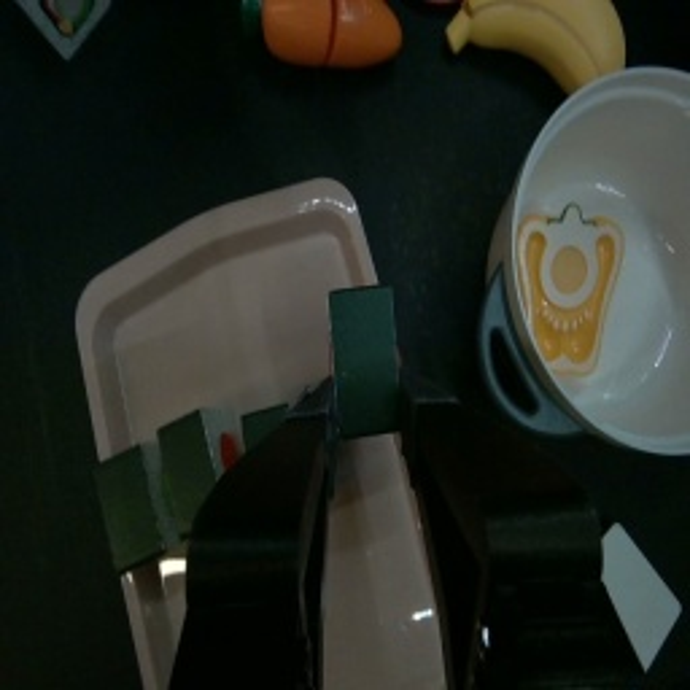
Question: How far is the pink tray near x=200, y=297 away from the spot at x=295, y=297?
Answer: Estimated: 0.05 m.

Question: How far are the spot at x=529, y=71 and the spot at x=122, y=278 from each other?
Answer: About 0.23 m.

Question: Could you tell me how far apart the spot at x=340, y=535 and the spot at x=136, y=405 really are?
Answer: The distance is about 0.11 m.

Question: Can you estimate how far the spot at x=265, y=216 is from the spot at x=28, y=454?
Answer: About 0.15 m.

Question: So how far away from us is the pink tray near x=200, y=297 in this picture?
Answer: Close to 0.22 m.

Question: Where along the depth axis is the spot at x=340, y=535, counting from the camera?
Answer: It's 0.20 m away.

